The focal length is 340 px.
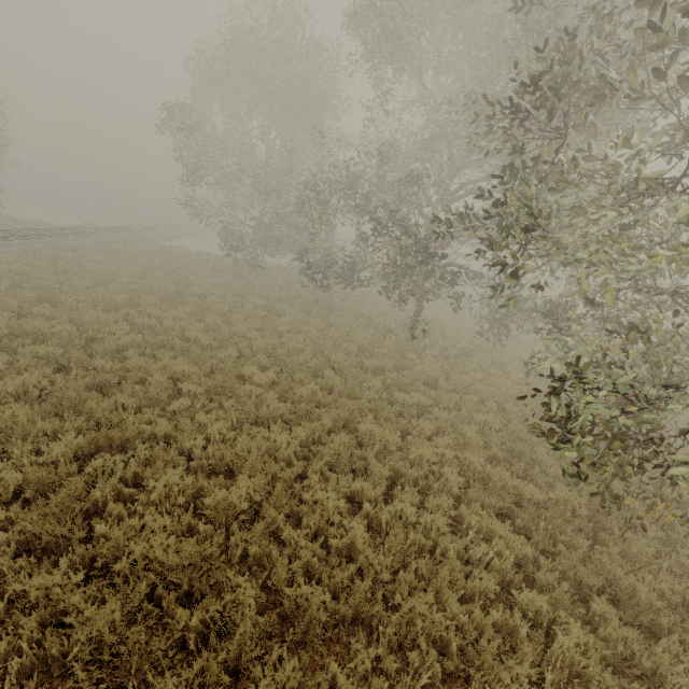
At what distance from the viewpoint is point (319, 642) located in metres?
3.65

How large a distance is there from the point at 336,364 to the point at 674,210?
8966 mm

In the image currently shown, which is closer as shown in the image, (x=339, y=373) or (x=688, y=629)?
(x=688, y=629)

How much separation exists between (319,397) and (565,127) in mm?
7459

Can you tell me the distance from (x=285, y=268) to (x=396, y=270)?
70.6 feet

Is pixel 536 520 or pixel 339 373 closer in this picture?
pixel 536 520

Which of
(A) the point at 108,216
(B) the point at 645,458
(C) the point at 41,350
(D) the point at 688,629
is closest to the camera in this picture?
(B) the point at 645,458

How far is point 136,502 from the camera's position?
4.89 metres

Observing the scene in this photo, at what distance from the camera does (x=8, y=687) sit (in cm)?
298

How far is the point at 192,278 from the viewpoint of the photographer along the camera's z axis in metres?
19.8

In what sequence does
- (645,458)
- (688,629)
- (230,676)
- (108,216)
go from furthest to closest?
(108,216)
(688,629)
(645,458)
(230,676)

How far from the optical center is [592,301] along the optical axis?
7020 mm

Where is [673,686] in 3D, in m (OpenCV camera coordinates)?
(3.80, 3.95, 3.98)

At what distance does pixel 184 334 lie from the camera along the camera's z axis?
1130 centimetres

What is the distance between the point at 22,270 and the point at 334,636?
1852 centimetres

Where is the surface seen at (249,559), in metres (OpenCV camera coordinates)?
(-1.27, 2.87, 4.61)

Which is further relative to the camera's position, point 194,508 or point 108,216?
point 108,216

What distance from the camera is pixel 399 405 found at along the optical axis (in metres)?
9.59

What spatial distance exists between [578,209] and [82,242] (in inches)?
1157

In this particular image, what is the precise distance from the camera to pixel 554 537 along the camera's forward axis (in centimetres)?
604

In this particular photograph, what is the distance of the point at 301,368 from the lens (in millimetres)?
10344

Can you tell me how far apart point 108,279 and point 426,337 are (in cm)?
1516

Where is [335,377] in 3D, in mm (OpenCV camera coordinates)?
(-274, 984, 10320)
